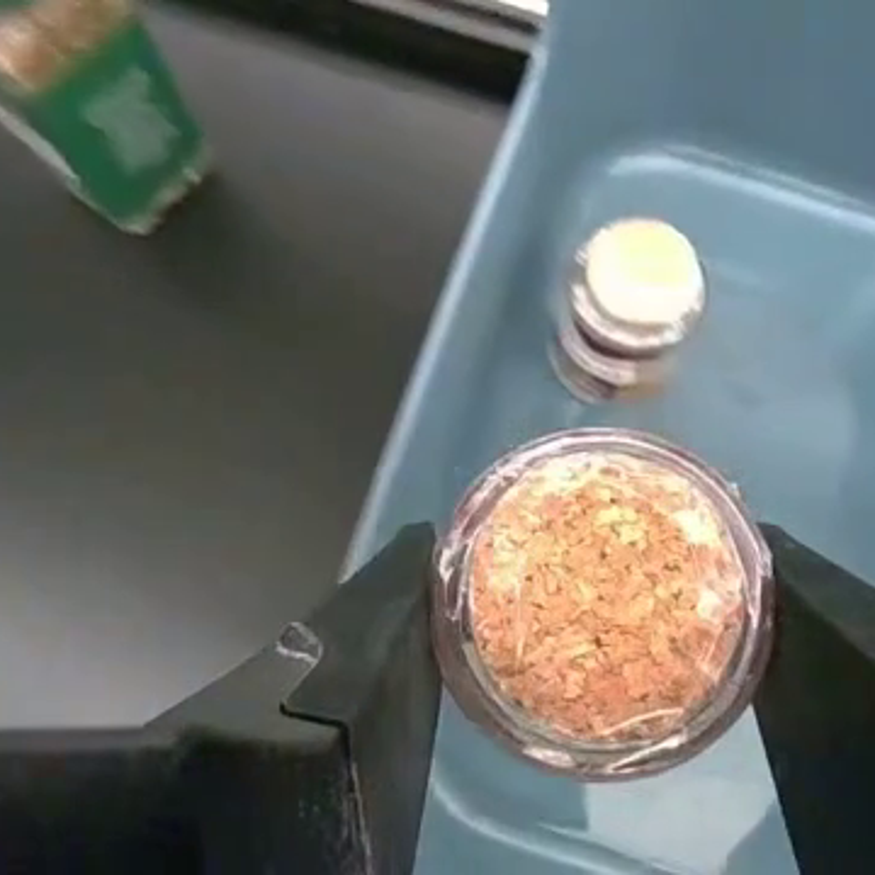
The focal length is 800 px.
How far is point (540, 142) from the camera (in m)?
0.226
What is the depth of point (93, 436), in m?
0.265
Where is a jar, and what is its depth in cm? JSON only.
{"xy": [606, 591], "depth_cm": 8.5}
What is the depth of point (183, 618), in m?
0.250
